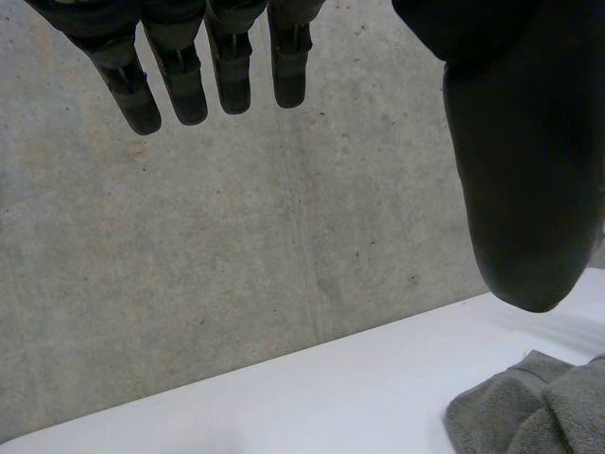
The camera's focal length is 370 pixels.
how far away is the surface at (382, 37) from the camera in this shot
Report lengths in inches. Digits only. 28.0
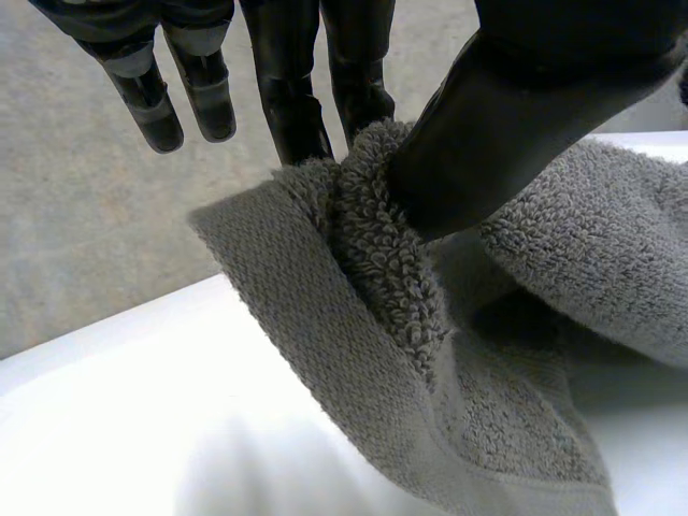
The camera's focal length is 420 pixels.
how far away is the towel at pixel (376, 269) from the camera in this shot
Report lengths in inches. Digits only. 3.7
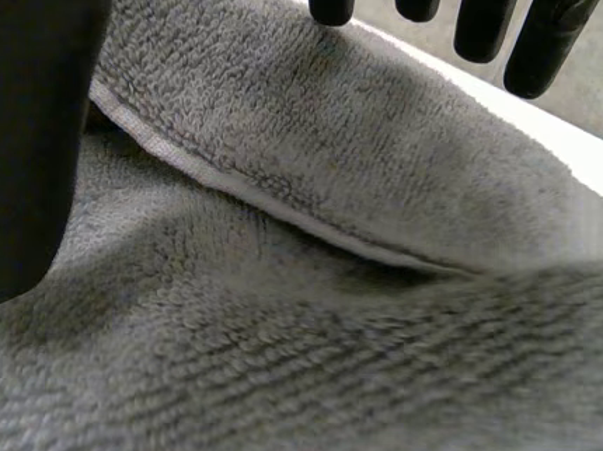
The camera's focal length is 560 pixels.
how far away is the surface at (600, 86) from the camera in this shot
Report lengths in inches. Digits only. 21.2
